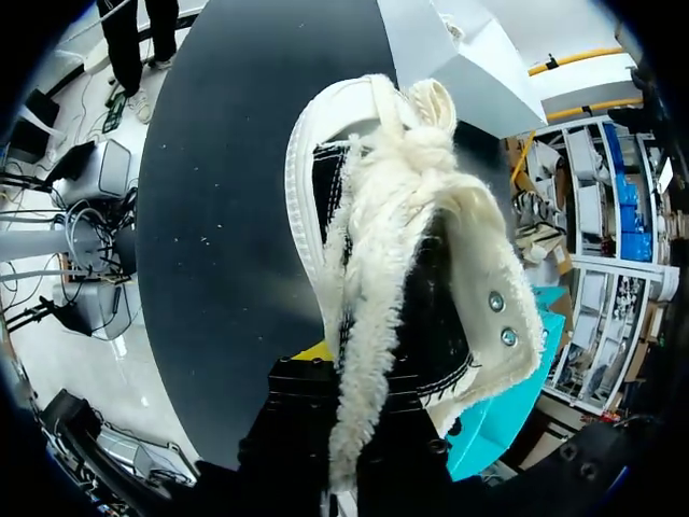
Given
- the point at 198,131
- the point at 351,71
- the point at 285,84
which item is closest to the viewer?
the point at 198,131

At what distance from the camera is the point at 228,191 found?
0.743ft

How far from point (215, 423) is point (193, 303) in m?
0.200

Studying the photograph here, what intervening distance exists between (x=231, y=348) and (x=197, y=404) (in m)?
0.124

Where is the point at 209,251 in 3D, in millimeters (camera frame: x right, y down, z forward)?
(-153, -5, 224)

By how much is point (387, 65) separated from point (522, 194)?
1.643 m

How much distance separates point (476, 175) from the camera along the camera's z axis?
1.177ft

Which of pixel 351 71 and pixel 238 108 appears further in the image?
pixel 351 71

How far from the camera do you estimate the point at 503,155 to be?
0.393 metres

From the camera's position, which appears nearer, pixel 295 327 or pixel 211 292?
pixel 211 292

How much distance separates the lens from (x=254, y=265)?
9.58 inches

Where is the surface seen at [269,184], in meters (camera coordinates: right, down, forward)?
(-0.087, -0.082, 0.242)

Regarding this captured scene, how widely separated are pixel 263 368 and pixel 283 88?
1.204 feet

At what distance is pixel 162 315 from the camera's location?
0.672 feet

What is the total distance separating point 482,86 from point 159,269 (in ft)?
1.618

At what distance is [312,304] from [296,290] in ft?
0.087

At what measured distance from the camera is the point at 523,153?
1.387 metres

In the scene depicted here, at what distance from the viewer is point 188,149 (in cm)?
20.3

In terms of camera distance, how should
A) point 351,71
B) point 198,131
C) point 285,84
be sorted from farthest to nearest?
point 351,71 → point 285,84 → point 198,131

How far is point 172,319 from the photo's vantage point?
211 mm

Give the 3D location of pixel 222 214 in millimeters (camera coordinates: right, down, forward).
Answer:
(-138, -46, 226)

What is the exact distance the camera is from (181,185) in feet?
0.672

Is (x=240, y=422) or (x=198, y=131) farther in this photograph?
(x=240, y=422)
